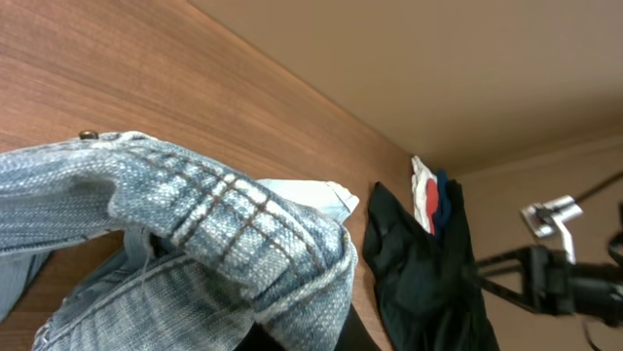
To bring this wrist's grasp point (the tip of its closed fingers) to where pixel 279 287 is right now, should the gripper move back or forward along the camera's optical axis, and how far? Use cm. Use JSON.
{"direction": "back", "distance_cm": 2.1}

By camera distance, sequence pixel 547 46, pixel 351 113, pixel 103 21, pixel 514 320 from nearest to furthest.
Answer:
pixel 103 21 < pixel 547 46 < pixel 351 113 < pixel 514 320

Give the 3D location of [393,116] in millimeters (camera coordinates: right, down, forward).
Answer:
(197, -145, 761)

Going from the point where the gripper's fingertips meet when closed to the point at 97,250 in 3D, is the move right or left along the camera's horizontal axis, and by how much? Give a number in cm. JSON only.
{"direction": "left", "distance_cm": 19.8}

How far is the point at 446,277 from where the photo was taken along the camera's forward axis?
67.5cm

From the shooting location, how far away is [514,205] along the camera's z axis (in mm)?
902

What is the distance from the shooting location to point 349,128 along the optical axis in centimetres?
72.6

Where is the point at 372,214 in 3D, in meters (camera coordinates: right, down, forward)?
(0.123, 0.076, 0.644)

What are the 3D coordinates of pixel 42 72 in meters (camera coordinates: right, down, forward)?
(-0.272, -0.105, 0.315)

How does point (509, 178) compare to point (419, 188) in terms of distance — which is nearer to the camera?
point (419, 188)

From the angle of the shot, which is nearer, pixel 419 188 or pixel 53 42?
pixel 53 42

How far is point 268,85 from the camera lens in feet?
1.87

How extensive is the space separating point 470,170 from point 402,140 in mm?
305

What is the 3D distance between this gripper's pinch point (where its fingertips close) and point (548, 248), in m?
0.36

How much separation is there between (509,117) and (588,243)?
376mm

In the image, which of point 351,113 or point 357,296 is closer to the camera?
point 357,296

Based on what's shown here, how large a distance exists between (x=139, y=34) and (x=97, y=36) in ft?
0.18

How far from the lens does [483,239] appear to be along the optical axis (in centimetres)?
93.6

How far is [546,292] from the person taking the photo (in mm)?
317

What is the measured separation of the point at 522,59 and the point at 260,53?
1.650 feet

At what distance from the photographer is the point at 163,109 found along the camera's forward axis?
0.40m

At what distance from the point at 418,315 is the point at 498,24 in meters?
0.54

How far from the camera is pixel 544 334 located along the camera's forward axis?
78.3cm

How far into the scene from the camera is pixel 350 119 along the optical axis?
74.6 centimetres

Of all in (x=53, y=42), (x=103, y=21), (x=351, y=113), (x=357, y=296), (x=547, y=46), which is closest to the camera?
(x=53, y=42)

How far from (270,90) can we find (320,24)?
5.57 inches

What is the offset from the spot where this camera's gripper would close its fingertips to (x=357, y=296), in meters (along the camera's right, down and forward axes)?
(0.077, 0.166, 0.430)
